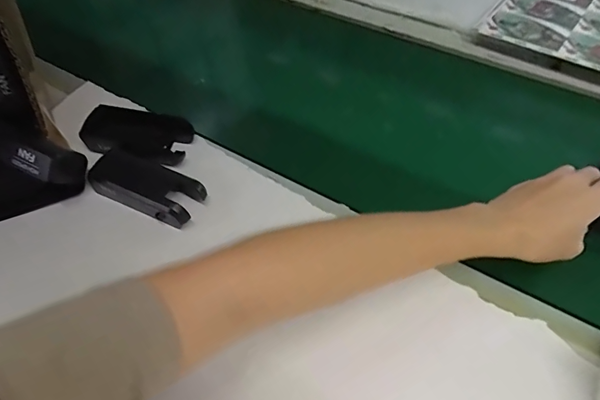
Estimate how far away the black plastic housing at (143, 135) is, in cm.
41.5
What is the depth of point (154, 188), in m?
0.359
